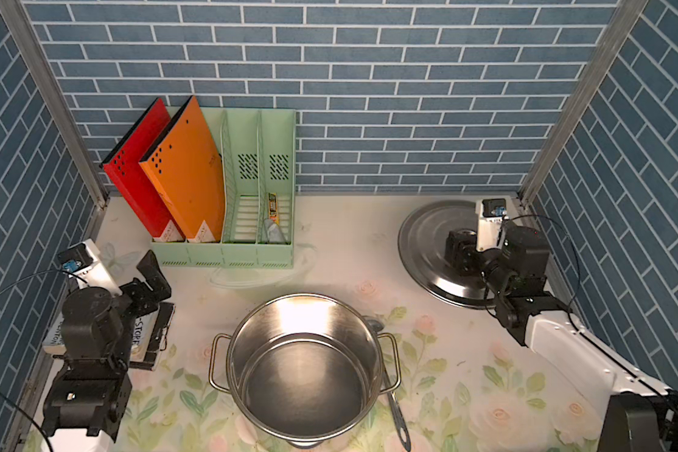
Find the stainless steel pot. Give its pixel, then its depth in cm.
(304, 370), 92.6 cm
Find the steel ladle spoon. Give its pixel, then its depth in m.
(401, 428), 0.840 m
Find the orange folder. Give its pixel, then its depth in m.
(182, 168), 0.917 m
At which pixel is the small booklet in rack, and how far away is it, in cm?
(275, 234), 111.9 cm
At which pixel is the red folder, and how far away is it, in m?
(123, 167), 0.887 m
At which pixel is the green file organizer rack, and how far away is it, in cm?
(250, 144), 106.6 cm
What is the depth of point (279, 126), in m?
1.055
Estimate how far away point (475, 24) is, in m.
0.905
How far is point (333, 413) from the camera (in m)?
0.877
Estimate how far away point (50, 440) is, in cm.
48.4
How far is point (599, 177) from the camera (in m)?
0.988
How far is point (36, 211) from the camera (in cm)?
96.9
